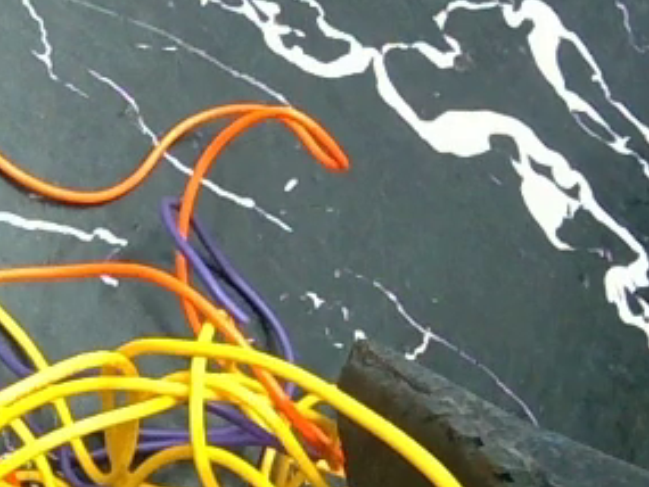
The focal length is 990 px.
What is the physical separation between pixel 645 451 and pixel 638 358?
0.022m

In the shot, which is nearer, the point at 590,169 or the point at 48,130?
the point at 48,130

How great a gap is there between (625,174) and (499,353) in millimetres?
71

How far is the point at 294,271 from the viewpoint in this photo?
0.698 feet

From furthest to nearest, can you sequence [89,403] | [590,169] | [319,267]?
[590,169] → [319,267] → [89,403]

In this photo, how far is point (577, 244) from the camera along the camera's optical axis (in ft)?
0.858

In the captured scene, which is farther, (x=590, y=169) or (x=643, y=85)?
(x=643, y=85)

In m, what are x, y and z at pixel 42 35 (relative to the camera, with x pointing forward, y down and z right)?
(0.196, -0.043, -0.058)

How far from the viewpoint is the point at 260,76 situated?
8.83 inches

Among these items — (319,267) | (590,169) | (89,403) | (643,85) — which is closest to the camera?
(89,403)

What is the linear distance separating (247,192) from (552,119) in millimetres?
95

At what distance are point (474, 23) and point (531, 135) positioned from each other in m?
0.032

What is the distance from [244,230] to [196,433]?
6.7cm

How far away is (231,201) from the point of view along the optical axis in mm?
209

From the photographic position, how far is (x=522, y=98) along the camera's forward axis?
268 mm

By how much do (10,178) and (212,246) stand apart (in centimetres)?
4.4

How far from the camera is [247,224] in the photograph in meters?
0.210

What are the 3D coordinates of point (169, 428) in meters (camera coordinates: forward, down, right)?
(0.180, 0.034, -0.028)

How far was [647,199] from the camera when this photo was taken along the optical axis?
28.1 centimetres

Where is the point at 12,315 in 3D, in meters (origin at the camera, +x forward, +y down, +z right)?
(0.174, 0.013, -0.057)

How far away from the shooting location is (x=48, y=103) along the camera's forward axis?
192 millimetres

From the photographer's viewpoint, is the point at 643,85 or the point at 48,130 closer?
the point at 48,130

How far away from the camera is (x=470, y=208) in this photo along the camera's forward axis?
0.246 m
